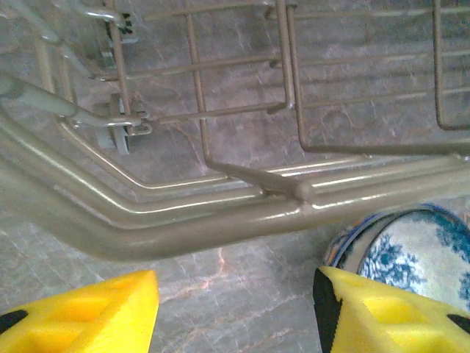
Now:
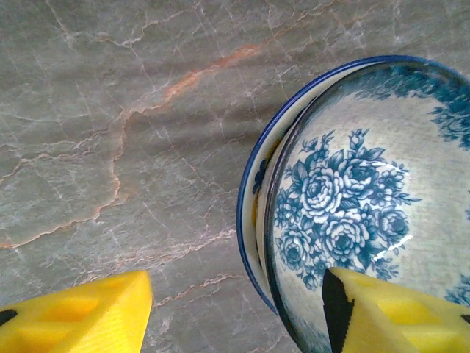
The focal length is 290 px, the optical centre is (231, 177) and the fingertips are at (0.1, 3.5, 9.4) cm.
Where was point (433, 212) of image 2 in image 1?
[436, 290]
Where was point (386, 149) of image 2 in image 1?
[404, 246]
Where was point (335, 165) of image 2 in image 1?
[371, 255]
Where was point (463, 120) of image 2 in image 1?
[453, 236]
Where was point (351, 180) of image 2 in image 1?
[380, 265]
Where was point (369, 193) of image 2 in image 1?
[392, 274]
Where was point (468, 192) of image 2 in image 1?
[458, 279]
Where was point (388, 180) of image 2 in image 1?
[404, 266]
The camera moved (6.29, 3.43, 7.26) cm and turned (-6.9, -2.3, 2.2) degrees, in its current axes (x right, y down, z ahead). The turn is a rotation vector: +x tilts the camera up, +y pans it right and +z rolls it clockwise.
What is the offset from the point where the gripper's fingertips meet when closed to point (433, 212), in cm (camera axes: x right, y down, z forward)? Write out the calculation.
Match in image 1: (436, 290)
Lens distortion: small
Without the rotation = (436, 290) rotated by (6.9, 2.3, -2.2) degrees = (449, 246)
Shift in y = 246 - 212 = 34 px
Pixels from centre = 246 - 177 = 69 px
Depth = (focal length * move down - pixels from centre * move ahead) / shift = (290 * 3.43 - 69 * 7.26) / 34 = (994.7 - 500.94) / 34 = 493.76 / 34 = 14.5 cm
Right of the camera = (x - centre x) * depth / focal length = (433 - 231) * 14.5 / 290 = 10.1 cm
Down from the camera = (y - centre y) * depth / focal length = (212 - 177) * 14.5 / 290 = 1.8 cm
From the fingertips = (right, down, depth) - fingertips = (10.1, 1.8, 14.5) - (0.1, 3.5, 9.4) = (10.0, -1.7, 5.1) cm
Is that point where the fingertips would close? no
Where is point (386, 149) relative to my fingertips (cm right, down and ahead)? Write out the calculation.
Match in image 1: (404, 246)
Lens distortion: small
Without the rotation = (404, 246) rotated by (6.9, 2.3, -2.2) degrees = (418, 204)
Shift in y = 204 - 149 = 55 px
Pixels from centre = 204 - 177 = 27 px
Depth = (focal length * move down - pixels from centre * move ahead) / shift = (290 * 3.43 - 27 * 7.26) / 55 = (994.7 - 196.02) / 55 = 798.68 / 55 = 14.5 cm
Right of the camera = (x - centre x) * depth / focal length = (386 - 231) * 14.5 / 290 = 7.8 cm
Down from the camera = (y - centre y) * depth / focal length = (149 - 177) * 14.5 / 290 = -1.4 cm
From the fingertips = (right, down, depth) - fingertips = (7.8, -1.4, 14.5) - (0.1, 3.5, 9.4) = (7.7, -4.9, 5.1) cm
Is that point where the fingertips would close? no
